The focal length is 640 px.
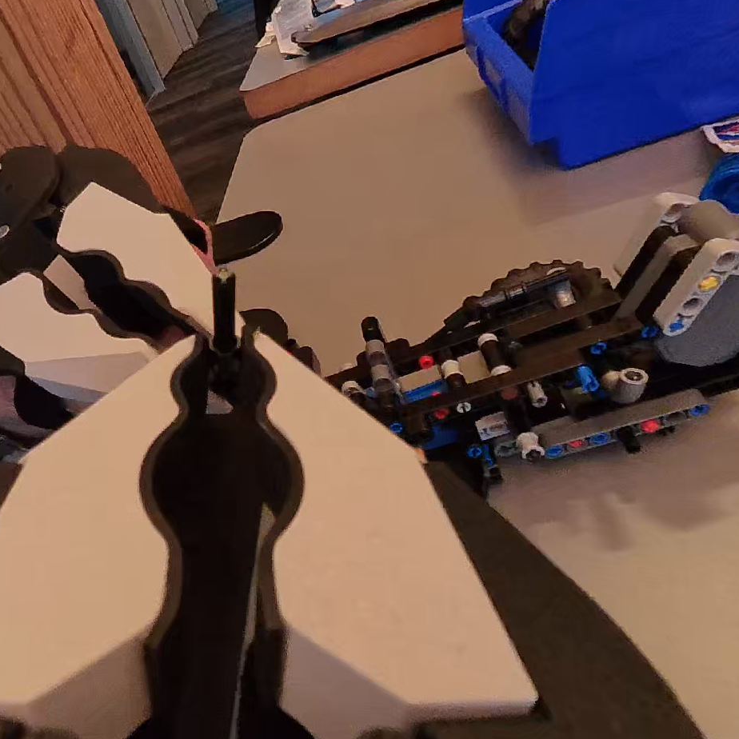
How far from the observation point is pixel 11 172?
0.219 metres

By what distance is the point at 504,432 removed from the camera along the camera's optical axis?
267mm

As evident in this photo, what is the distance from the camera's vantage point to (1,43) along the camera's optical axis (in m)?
0.542

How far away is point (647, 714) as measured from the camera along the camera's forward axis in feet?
0.227

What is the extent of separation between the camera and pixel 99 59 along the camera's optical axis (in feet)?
2.138

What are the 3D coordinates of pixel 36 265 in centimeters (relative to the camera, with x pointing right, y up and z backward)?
(-11.9, 3.7, -20.9)

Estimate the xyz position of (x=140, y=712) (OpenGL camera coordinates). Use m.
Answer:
(-0.026, -0.039, -0.067)

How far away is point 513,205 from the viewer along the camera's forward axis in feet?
1.427

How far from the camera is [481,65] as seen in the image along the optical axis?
518 millimetres

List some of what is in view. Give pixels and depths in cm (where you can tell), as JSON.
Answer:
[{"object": "thin black axle", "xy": [223, 301], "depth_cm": 13.1}, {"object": "grey table", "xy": [702, 629], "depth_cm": 22.1}, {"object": "partly built chassis", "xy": [620, 365]}]

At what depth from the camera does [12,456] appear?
33.4 cm
